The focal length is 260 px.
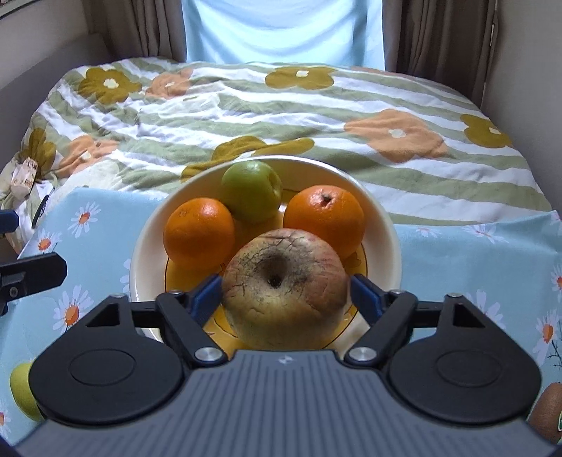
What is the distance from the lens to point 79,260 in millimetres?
219

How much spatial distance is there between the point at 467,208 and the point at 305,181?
1.401 ft

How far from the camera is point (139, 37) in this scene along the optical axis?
107.3 cm

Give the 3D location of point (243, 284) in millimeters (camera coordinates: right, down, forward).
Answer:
(-19, 31, 116)

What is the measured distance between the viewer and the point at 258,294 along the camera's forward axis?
11.2cm

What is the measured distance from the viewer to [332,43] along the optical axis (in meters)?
1.17

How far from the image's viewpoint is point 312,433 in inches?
1.35

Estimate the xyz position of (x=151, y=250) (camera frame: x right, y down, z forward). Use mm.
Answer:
(-109, 27, 194)

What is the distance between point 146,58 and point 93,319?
1.59 meters

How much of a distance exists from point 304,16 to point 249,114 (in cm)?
83.1

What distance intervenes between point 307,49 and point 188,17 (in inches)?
29.24

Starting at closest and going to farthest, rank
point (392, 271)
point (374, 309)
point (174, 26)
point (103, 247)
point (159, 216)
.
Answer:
point (374, 309), point (392, 271), point (159, 216), point (103, 247), point (174, 26)

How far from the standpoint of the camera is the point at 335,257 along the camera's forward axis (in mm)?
125

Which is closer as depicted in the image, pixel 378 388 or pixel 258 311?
pixel 378 388

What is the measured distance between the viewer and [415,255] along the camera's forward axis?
8.26 inches

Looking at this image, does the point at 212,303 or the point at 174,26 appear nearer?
the point at 212,303

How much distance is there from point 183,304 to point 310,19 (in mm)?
1477

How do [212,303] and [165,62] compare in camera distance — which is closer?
[212,303]

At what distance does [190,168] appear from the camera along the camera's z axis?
0.60 m

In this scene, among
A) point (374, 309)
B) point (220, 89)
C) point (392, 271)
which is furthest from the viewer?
point (220, 89)

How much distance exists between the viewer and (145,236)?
0.637 feet

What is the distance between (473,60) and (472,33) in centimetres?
14.9

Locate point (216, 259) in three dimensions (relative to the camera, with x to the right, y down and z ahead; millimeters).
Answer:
(-49, 31, 183)
